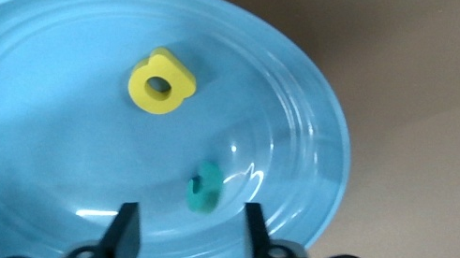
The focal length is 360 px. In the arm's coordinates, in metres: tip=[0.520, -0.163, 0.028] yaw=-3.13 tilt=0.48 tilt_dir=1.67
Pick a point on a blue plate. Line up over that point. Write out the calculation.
Blue plate: at (23, 90)
Spot straight below the gripper: (190, 175)
Error right in the image ≈ -0.068 m
Error up in the image ≈ 0.058 m
Image right, in the arm's axes = (cos(yaw), sin(yaw)) = (cos(-3.13), sin(-3.13)) = (-1.000, -0.012)
Image up, in the arm's axes = (-sin(yaw), cos(yaw)) = (0.012, -1.000)
Move = error right × image right + error up × image up = -0.068 × (-1.000, -0.012) + 0.058 × (0.012, -1.000) = (0.069, -0.057) m
New position = tip + move = (0.520, -0.163) + (0.069, -0.057) = (0.589, -0.220) m
Length of the move = √(0.069² + (-0.057)²) = 0.089 m
Lined up before the move (within 0.02 m)? 0.089 ≥ 0.02, so no
